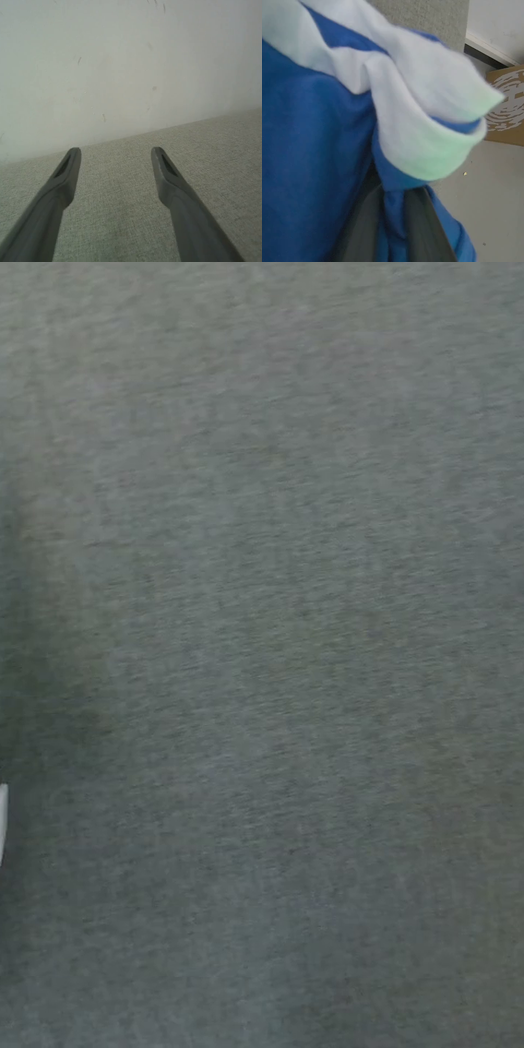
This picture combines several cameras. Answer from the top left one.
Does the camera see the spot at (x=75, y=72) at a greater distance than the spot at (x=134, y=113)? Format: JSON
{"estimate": false}
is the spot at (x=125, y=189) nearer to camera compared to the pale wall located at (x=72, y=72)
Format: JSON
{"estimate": true}
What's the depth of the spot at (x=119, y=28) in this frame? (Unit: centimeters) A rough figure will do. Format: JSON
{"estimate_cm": 33}
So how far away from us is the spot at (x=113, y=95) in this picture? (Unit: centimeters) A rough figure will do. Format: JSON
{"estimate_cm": 38}
